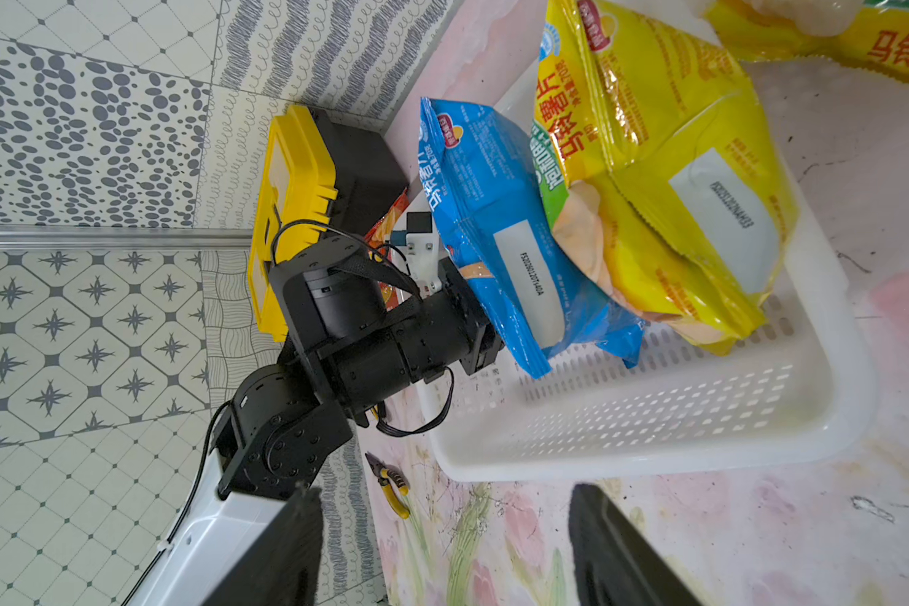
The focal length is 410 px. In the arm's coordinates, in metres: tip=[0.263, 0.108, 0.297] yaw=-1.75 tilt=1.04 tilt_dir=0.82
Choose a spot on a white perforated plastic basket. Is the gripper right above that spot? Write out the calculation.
White perforated plastic basket: at (776, 403)
Spot straight below the gripper: (789, 380)
Offset right in the image ≈ -0.001 m
Offset up in the image ≈ -0.009 m
Image right, in the arm's axes = (cos(yaw), sin(yaw)) = (cos(-1.75), sin(-1.75)) = (-0.178, -0.984)
Image up, in the arm's axes = (-sin(yaw), cos(yaw)) = (0.984, -0.178)
Move = offset right × image right + offset up × image up = -0.001 × (-0.178, -0.984) + (-0.009) × (0.984, -0.178) = (-0.009, 0.003) m
New position = tip + move = (0.263, 0.108) + (-0.009, 0.003) = (0.254, 0.111) m
Distance to move = √((-0.009)² + 0.003²) = 0.009 m
Lined up (within 0.02 m)? 0.009 < 0.02, so yes
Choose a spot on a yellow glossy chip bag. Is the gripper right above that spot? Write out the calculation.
Yellow glossy chip bag: at (662, 178)
Spot straight below the gripper: (789, 380)
Offset right in the image ≈ -0.015 m
Offset up in the image ≈ 0.092 m
Image right, in the arm's axes = (cos(yaw), sin(yaw)) = (cos(-1.75), sin(-1.75)) = (-0.178, -0.984)
Image up, in the arm's axes = (-sin(yaw), cos(yaw)) = (0.984, -0.178)
Move = offset right × image right + offset up × image up = -0.015 × (-0.178, -0.984) + 0.092 × (0.984, -0.178) = (0.093, -0.002) m
New position = tip + move = (0.263, 0.108) + (0.093, -0.002) = (0.356, 0.106) m
Distance to move = √(0.093² + (-0.002)²) = 0.093 m
Lined up (within 0.02 m)? 0.093 ≥ 0.02, so no
